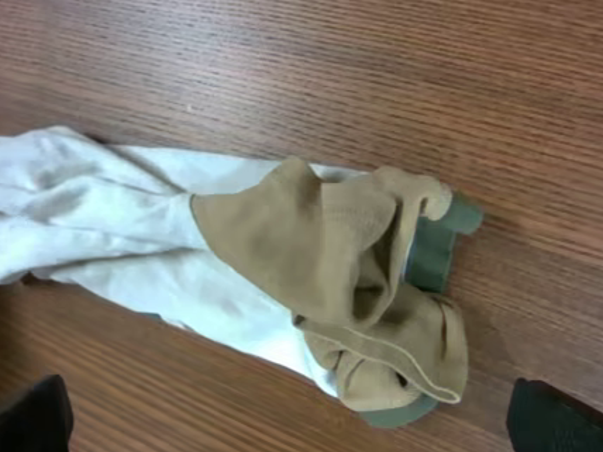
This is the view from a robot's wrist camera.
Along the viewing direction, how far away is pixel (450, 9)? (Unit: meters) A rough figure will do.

Depth: 0.18 meters.

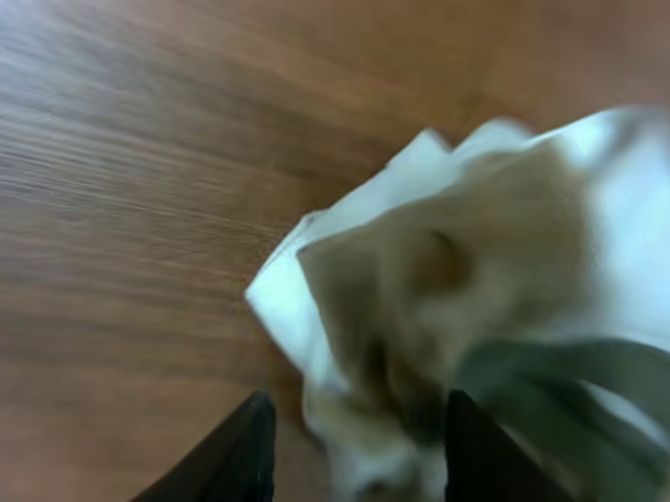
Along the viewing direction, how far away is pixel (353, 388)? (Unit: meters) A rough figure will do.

Depth: 0.14 meters.

